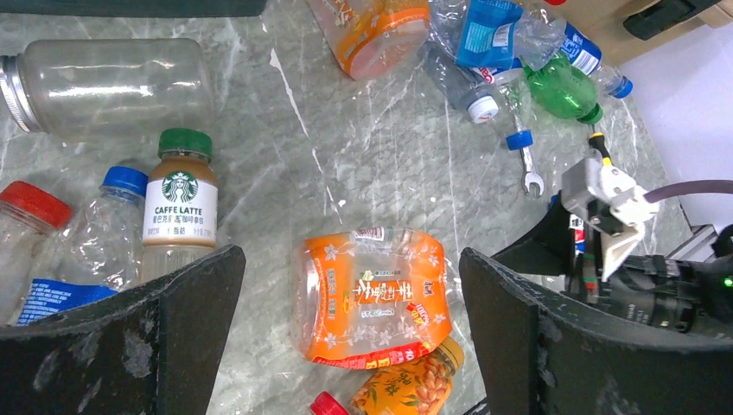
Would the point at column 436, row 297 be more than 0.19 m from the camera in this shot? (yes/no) yes
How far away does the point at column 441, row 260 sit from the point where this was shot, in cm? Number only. 36.1
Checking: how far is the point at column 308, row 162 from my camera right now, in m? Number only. 0.377
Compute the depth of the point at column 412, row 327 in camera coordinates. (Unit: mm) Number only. 334
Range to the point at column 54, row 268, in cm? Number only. 26.6
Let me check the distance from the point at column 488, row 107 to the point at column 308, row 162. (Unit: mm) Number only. 219
